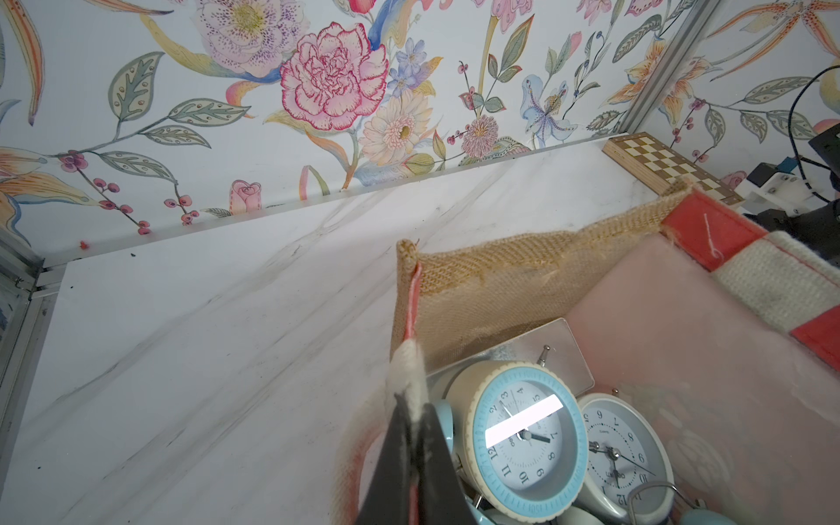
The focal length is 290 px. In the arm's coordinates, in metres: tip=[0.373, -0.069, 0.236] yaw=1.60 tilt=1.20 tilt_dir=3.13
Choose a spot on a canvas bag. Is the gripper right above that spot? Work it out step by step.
Canvas bag: at (500, 282)
Where the gripper would land: (394, 493)
Offset right in the picture: about 0.046 m
Offset up in the picture: about 0.069 m
Picture right, in the arm's axes = (cos(yaw), sin(yaw)) = (cos(1.60), sin(1.60)) = (-0.029, 1.000)
Picture up, in the arm's axes = (-sin(yaw), cos(yaw)) = (-1.000, -0.029)
Move = offset right * picture right + offset up * picture up = 0.046 * (-0.029, 1.000) + 0.069 * (-1.000, -0.029) = (-0.070, 0.044) m
Target = tip + move = (0.373, -0.069) + (-0.070, 0.044) = (0.303, -0.025) m
Distance to move = sqrt((-0.070)^2 + 0.044^2) = 0.083 m
Lined up (within 0.02 m)? 0.083 >= 0.02, so no
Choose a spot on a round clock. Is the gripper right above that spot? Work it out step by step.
Round clock: at (528, 435)
Where the gripper would land: (394, 493)
Offset right in the picture: about 0.077 m
Offset up in the picture: about 0.017 m
Picture right, in the arm's axes = (cos(yaw), sin(yaw)) = (cos(1.60), sin(1.60)) = (-0.029, 1.000)
Picture up, in the arm's axes = (-sin(yaw), cos(yaw)) = (-1.000, -0.029)
Move = offset right * picture right + offset up * picture up = 0.077 * (-0.029, 1.000) + 0.017 * (-1.000, -0.029) = (-0.019, 0.077) m
Target = tip + move = (0.373, -0.069) + (-0.019, 0.077) = (0.354, 0.008) m
Distance to move = sqrt((-0.019)^2 + 0.077^2) = 0.079 m
Lined up (within 0.02 m)? 0.079 >= 0.02, so no
